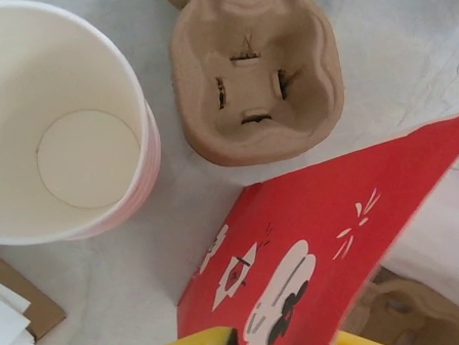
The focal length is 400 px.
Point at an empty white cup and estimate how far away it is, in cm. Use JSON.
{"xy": [48, 122], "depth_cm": 23.3}
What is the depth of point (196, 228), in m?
0.32
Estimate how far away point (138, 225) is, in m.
0.31
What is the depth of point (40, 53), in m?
0.16
